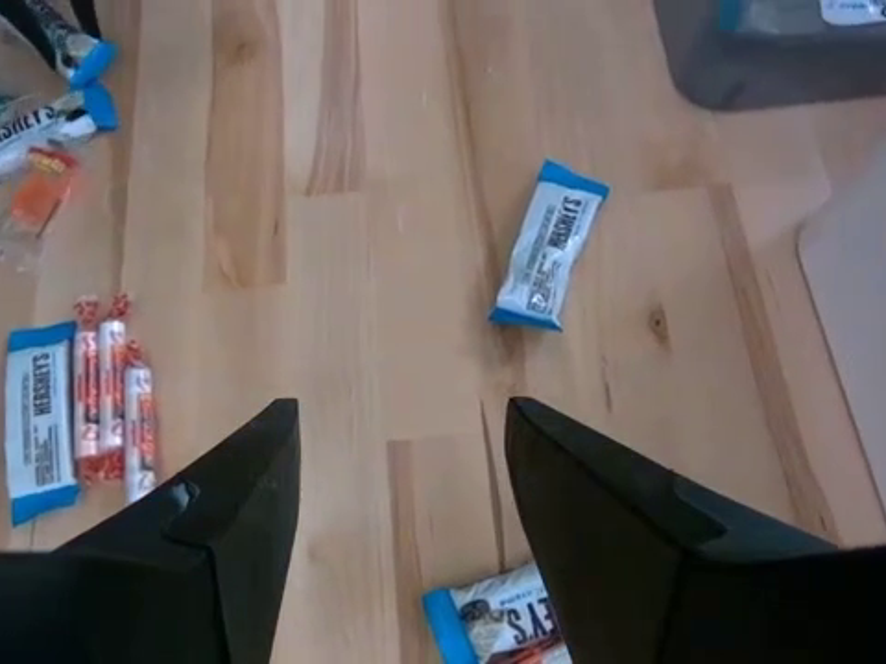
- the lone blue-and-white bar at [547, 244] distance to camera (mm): 274
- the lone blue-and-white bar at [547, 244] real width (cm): 2.8
